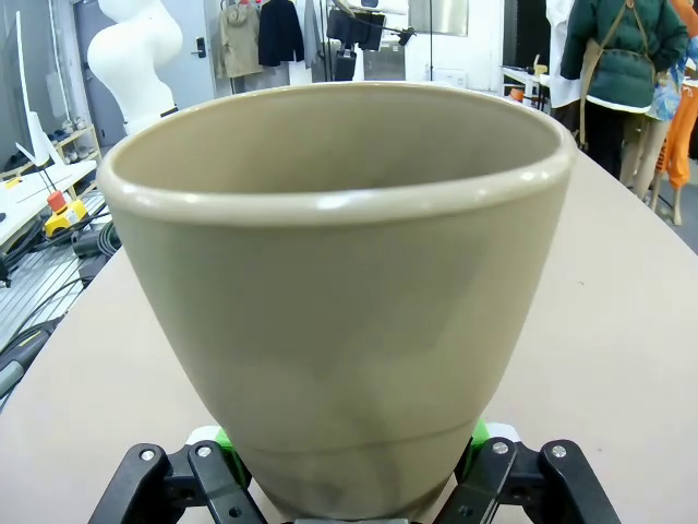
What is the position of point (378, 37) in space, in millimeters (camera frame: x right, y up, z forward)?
(45, 368, 534)

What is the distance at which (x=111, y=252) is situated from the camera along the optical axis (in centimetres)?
55.1

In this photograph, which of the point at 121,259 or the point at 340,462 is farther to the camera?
the point at 121,259

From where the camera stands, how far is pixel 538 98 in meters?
2.349

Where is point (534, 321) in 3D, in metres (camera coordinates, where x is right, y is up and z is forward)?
(0.124, -0.030, 0.244)

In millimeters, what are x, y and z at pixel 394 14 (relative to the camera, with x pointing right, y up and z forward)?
(67, 396, 507)

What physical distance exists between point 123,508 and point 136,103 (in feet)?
2.426

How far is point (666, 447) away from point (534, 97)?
282.0 cm

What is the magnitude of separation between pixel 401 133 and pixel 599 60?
1782mm

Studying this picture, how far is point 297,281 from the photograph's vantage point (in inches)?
1.83

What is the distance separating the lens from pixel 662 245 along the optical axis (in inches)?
12.33

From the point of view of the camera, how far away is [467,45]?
129.55 inches

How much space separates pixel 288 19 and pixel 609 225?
12.071 ft

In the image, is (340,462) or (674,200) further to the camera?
(674,200)

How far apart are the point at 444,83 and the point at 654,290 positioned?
3651mm

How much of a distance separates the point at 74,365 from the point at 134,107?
57.9 cm

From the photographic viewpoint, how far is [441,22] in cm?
317.0

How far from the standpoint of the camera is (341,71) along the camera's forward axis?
552mm

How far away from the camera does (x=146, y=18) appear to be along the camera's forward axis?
21.70 inches

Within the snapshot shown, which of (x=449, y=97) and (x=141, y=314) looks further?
(x=141, y=314)

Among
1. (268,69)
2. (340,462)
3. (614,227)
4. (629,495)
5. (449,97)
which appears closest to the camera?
(340,462)

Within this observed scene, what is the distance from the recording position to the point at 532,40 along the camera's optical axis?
320.1cm

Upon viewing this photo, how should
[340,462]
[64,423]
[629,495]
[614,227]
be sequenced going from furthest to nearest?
[614,227]
[64,423]
[629,495]
[340,462]
